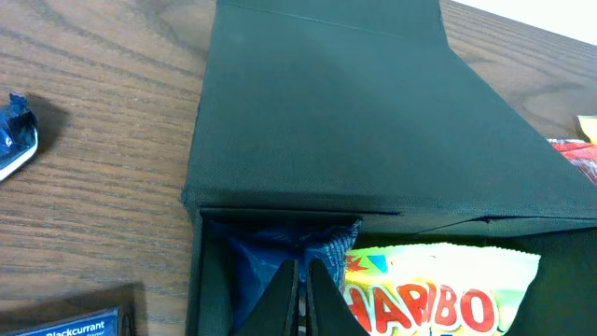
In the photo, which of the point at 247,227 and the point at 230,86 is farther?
the point at 230,86

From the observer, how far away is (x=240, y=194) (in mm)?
99

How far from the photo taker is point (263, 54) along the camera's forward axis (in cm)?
17.0

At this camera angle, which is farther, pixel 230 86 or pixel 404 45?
pixel 404 45

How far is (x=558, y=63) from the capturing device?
0.310 metres

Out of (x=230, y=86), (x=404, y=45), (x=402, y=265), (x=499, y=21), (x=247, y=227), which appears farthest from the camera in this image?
(x=499, y=21)

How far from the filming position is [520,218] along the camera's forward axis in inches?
5.35

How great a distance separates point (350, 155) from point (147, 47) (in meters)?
0.158

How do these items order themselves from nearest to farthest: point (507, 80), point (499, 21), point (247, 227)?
point (247, 227)
point (507, 80)
point (499, 21)

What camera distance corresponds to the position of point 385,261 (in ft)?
0.521

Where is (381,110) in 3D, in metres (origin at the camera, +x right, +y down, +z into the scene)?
(0.041, -0.030, 0.156)

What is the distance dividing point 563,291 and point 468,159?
9.3 centimetres

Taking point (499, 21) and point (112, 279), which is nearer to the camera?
point (112, 279)

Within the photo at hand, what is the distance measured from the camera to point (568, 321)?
15.5cm

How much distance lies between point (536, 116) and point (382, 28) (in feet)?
0.544

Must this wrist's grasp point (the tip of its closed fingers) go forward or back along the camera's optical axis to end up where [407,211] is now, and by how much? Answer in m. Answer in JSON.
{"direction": "forward", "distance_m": 0.021}

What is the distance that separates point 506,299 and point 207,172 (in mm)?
186

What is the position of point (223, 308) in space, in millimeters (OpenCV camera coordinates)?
(-29, 52, 112)

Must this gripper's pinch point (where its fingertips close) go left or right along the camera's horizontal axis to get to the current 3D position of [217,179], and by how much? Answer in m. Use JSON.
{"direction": "left", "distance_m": 0.027}

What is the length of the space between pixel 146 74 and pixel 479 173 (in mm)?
197

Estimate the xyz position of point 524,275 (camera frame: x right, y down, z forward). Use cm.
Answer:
(13.1, 6.3, 17.5)

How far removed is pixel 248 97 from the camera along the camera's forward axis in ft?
0.448

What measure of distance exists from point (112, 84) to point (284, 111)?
120 millimetres

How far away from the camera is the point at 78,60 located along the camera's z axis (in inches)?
7.15

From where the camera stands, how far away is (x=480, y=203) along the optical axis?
125 mm

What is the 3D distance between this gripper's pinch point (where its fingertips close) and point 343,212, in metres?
0.029

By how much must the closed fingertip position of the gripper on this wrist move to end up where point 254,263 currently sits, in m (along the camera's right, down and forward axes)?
(-0.016, 0.001, 0.016)
